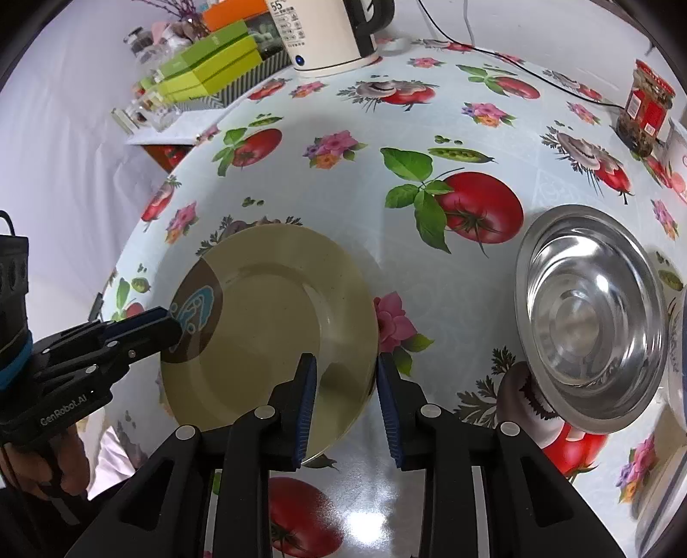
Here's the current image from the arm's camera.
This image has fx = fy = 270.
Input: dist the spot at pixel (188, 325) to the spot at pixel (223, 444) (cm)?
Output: 11.7 cm.
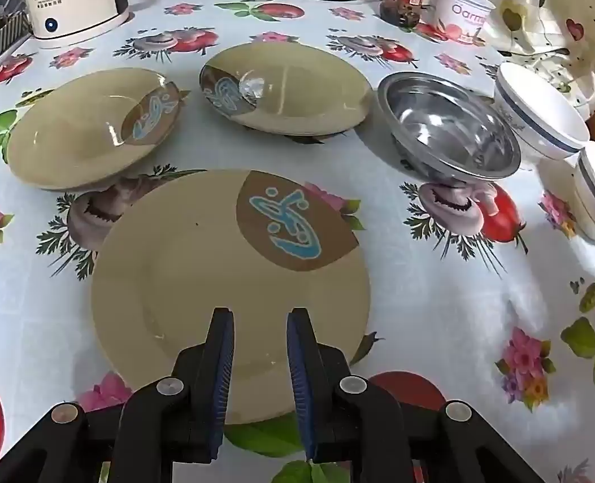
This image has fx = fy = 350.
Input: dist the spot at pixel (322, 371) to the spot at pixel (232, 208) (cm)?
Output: 14.2 cm.
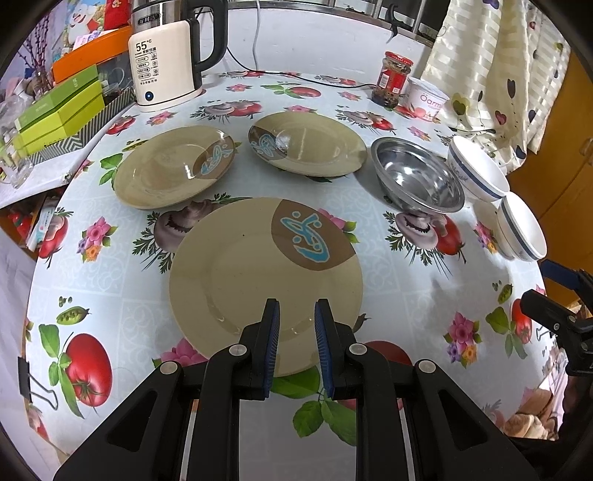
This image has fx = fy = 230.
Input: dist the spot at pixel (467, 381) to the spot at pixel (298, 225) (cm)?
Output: 22.7 cm.
